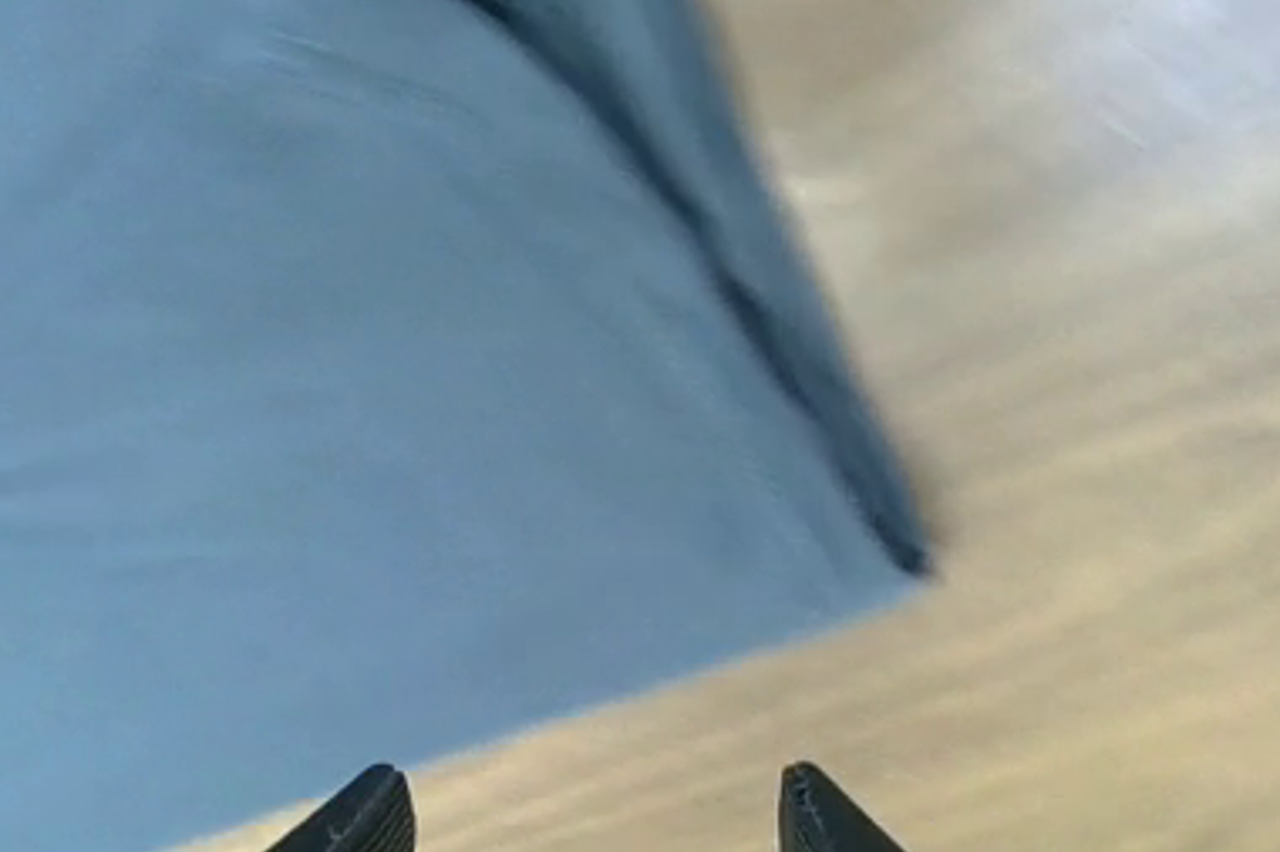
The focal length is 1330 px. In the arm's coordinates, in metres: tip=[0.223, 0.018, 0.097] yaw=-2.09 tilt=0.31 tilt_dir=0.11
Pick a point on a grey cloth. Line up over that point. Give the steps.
Grey cloth: pixel (197, 338)
Where the gripper would land: (700, 434)
Error right in the image ≈ -0.086 m
Error up in the image ≈ 0.012 m
Image right, in the arm's axes = (cos(yaw), sin(yaw)) = (cos(-2.09), sin(-2.09)) = (-0.496, -0.868)
Image up, in the arm's axes = (-sin(yaw), cos(yaw)) = (0.868, -0.496)
Move = error right * image right + error up * image up = -0.086 * (-0.496, -0.868) + 0.012 * (0.868, -0.496) = (0.053, 0.069) m
Target = tip + move = (0.223, 0.018) + (0.053, 0.069) = (0.276, 0.087) m
Length of the move = sqrt(0.053^2 + 0.069^2) = 0.087 m
Lined up already (within 0.02 m)? 0.087 >= 0.02, so no
